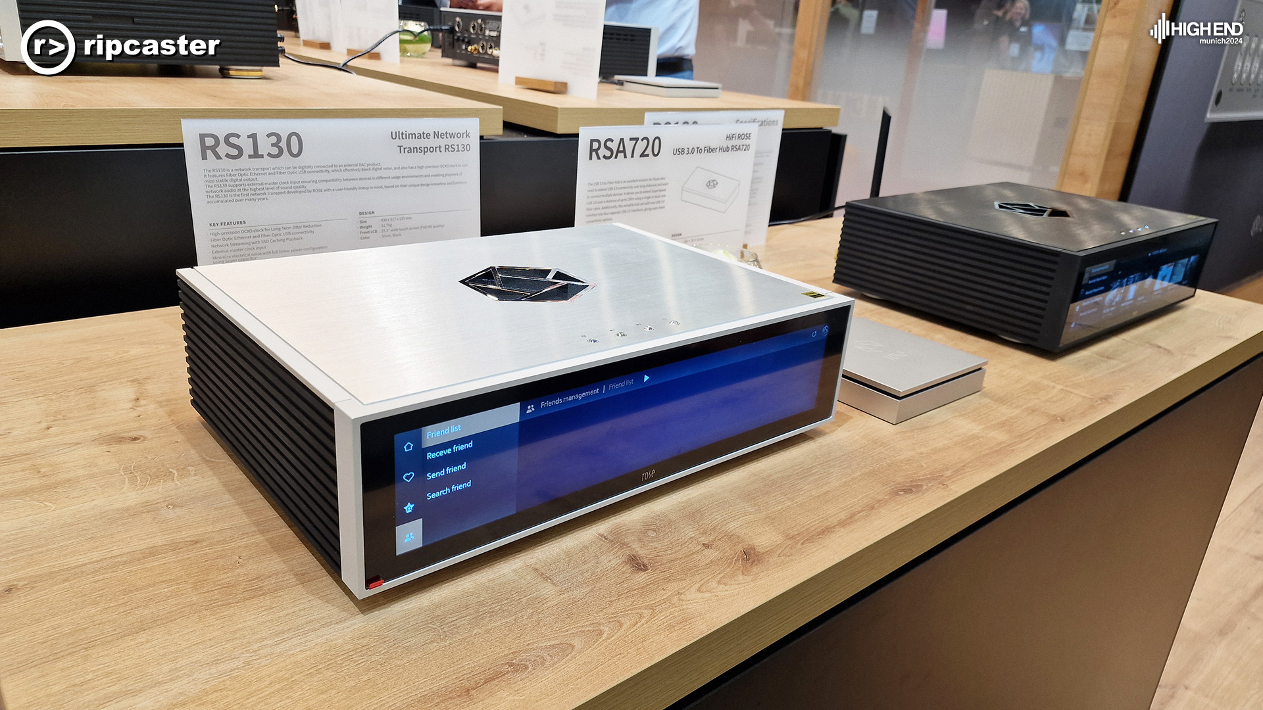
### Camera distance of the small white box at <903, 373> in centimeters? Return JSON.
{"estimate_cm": 104.8}

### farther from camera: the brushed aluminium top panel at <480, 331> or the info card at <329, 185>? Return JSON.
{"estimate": "info card"}

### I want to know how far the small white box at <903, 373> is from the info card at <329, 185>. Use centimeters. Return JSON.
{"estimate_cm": 64.4}

